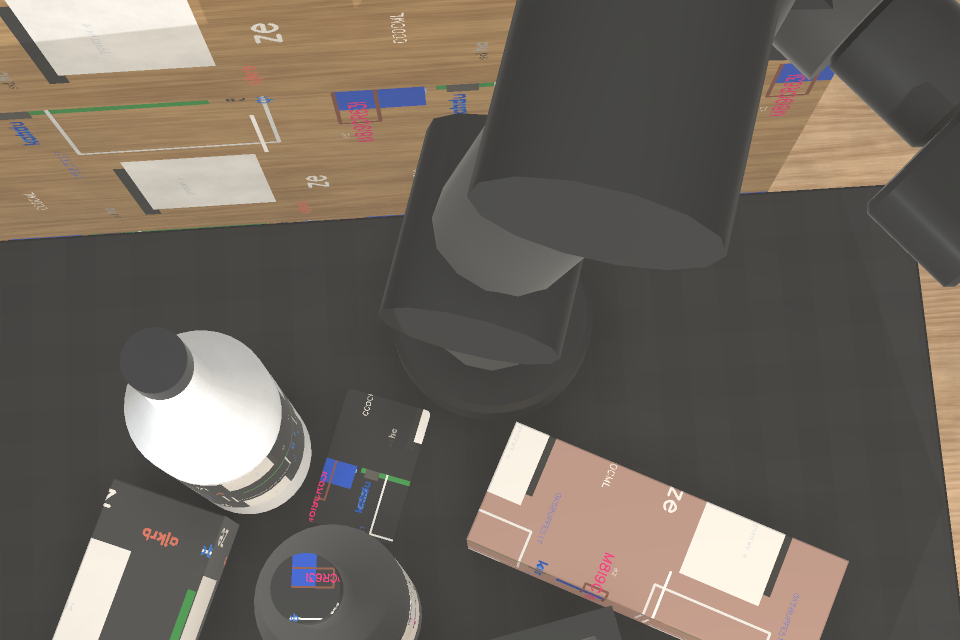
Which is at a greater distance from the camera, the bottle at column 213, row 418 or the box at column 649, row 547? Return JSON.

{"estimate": "box"}

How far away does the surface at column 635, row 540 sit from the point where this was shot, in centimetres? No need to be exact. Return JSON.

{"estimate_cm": 94}

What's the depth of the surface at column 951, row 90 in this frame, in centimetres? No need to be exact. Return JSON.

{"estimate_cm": 66}

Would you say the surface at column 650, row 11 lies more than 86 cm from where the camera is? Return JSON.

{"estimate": false}

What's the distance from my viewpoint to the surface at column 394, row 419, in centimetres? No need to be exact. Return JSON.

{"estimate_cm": 102}

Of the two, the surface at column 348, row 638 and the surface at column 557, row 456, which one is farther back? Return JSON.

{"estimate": "surface at column 557, row 456"}

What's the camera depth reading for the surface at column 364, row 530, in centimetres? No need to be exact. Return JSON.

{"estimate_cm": 101}

